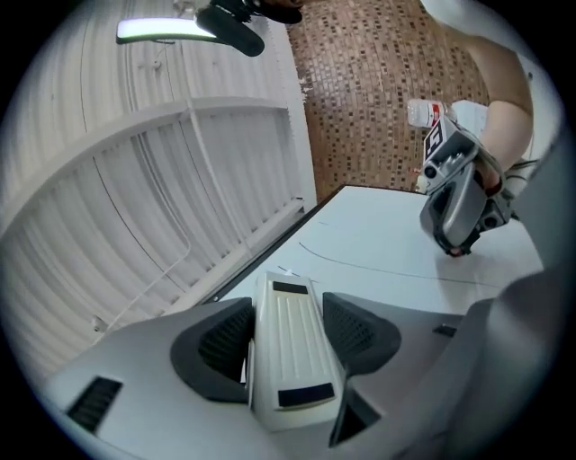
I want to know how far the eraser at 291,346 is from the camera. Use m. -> 0.079 metres
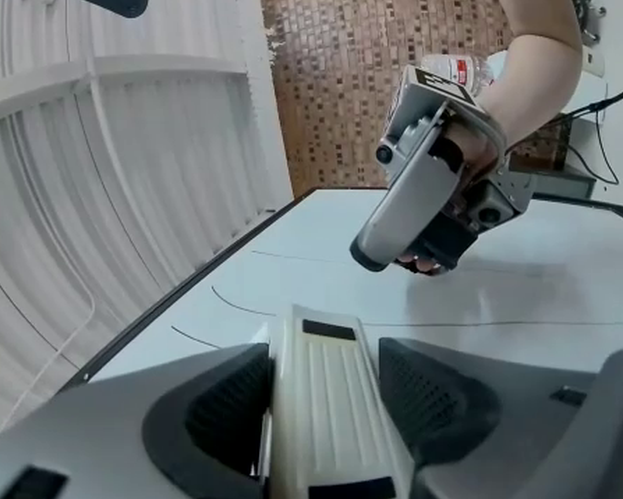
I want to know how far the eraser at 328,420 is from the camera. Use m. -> 0.075 metres
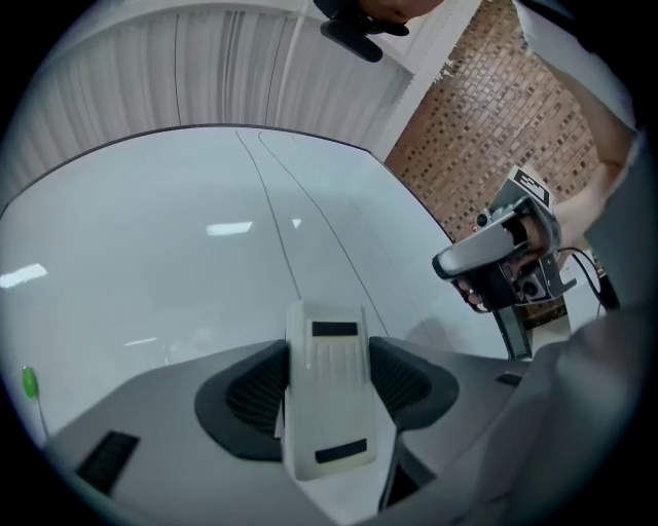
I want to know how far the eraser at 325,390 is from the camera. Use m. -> 0.080 metres
